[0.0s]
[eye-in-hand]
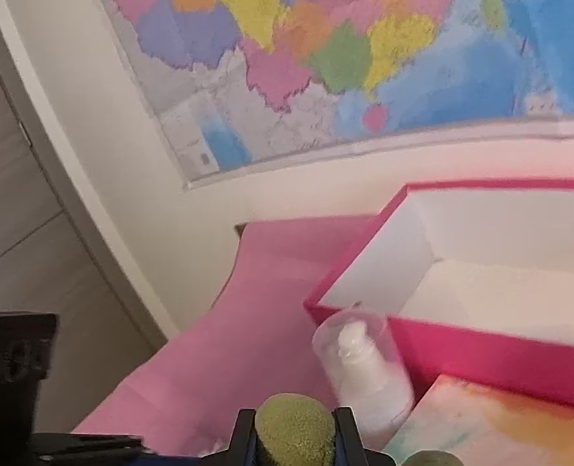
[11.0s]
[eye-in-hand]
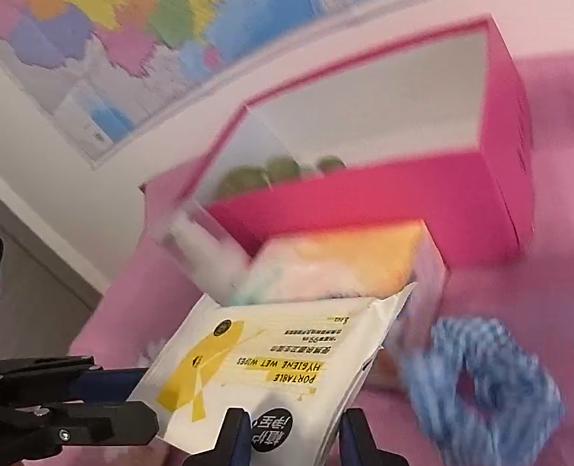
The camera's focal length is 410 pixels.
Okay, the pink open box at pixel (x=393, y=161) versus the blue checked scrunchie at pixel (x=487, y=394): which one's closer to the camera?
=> The blue checked scrunchie
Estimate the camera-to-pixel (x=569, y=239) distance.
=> 0.208 m
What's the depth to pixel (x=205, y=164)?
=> 0.399 m
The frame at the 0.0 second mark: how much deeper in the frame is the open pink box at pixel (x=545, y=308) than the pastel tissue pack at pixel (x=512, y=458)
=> 0.135 m
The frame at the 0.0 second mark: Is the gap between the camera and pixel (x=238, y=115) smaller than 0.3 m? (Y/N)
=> N
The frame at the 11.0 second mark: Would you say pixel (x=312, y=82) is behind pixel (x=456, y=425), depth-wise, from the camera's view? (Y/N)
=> Y
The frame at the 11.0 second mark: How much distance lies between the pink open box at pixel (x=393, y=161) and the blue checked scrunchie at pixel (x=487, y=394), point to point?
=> 0.120 m
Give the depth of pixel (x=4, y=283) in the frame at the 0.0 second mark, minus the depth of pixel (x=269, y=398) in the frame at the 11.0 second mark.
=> 1.025 m
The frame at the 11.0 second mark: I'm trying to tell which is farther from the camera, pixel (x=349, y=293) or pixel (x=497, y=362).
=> Pixel (x=349, y=293)
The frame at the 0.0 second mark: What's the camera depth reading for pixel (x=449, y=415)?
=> 0.192 m
